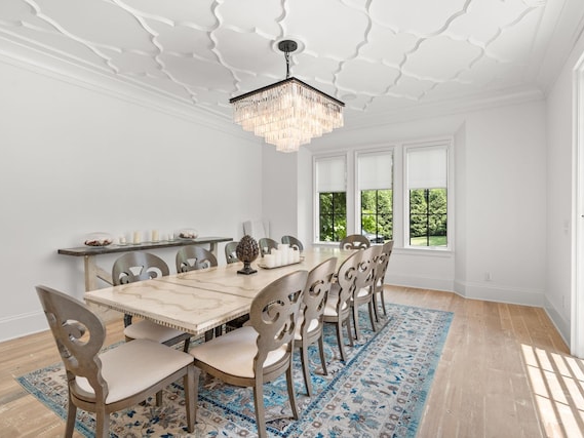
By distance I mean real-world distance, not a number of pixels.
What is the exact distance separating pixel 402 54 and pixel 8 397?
4268mm

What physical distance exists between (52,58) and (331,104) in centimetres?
283

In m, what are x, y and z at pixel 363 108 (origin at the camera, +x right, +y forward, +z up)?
(1.08, 4.79, 1.66)

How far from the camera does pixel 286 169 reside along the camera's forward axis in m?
6.18

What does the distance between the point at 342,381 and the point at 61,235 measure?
325 centimetres

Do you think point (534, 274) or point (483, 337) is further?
point (534, 274)

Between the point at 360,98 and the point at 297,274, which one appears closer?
the point at 297,274

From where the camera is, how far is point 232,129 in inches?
222

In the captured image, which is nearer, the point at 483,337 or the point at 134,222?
the point at 483,337

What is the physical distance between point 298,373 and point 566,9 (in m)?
3.43

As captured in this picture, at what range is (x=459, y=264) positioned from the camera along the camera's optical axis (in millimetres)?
4848

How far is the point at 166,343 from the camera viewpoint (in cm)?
219

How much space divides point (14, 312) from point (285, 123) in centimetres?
323

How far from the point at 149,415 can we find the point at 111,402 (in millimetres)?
664

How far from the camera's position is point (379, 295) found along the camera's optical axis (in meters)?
4.97

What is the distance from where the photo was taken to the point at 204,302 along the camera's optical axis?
184 cm

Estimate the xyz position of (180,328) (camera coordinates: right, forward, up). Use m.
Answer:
(-0.54, 1.53, -0.53)

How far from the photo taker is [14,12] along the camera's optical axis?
98.9 inches

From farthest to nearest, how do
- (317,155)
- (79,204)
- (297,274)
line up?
(317,155) > (79,204) > (297,274)

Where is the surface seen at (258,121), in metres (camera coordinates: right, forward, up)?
(-0.31, 2.95, 0.90)

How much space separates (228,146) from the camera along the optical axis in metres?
5.65

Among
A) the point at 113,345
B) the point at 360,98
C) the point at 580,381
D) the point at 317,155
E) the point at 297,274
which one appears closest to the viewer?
the point at 297,274

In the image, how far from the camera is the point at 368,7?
244cm
